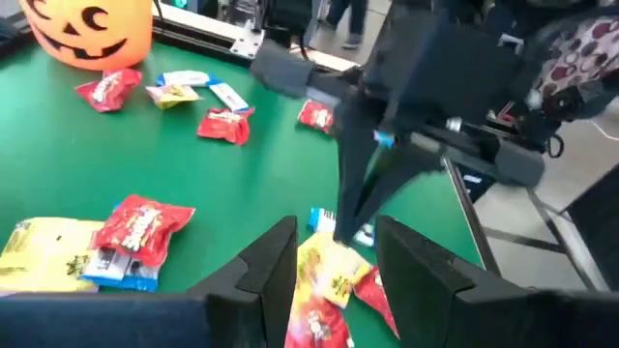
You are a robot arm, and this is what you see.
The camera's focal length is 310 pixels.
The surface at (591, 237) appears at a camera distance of 75.0 in.
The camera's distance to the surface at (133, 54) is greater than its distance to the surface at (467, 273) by 16.6 in.
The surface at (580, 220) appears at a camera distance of 79.4 in.
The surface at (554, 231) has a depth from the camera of 80.5 in.
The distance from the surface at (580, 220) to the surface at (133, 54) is 101.9 in.
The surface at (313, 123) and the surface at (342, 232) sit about 13.9 in from each other.
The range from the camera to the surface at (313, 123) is 21.0 in.
